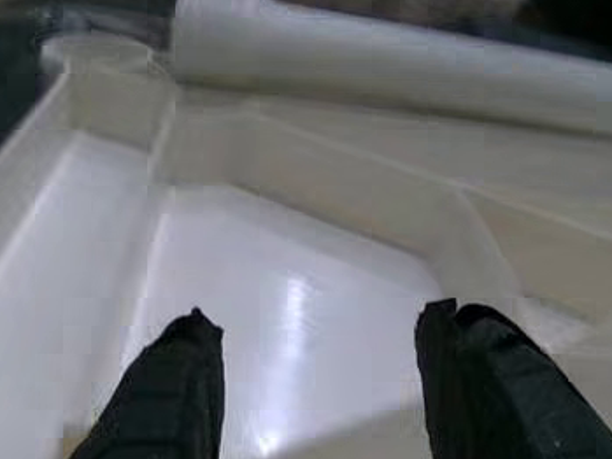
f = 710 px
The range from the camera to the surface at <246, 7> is 12.3 in.
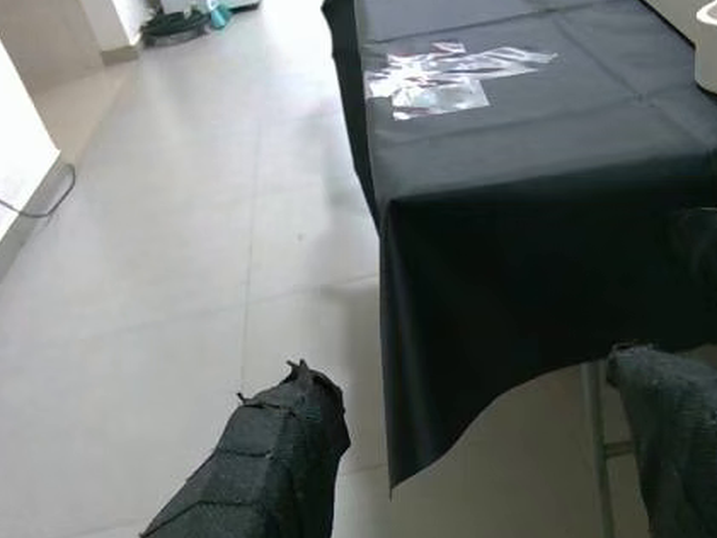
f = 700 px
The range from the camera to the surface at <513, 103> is 16.4 in.
